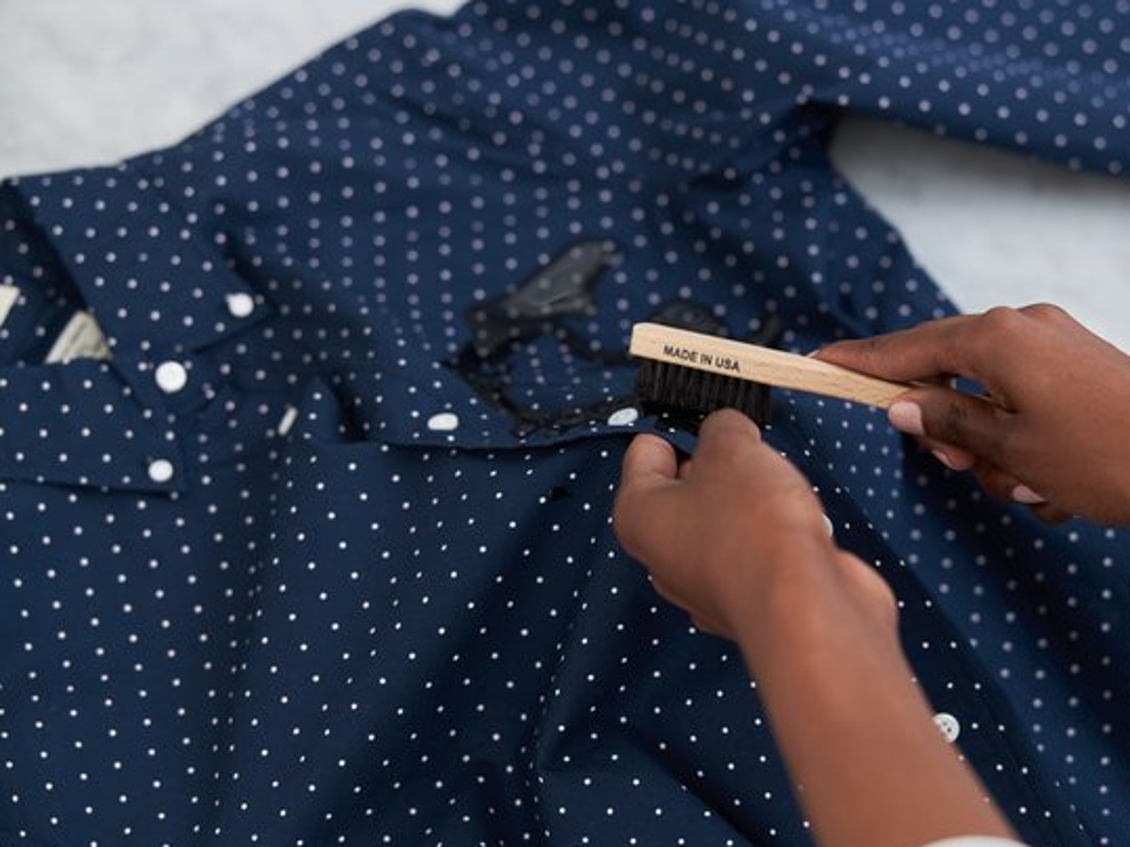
1. Would you mind estimating how wide the cleaning brush at pixel 736,376 is?
Around 24 mm.
2. Say the depth of the cleaning brush at pixel 736,376.
Around 825 mm.
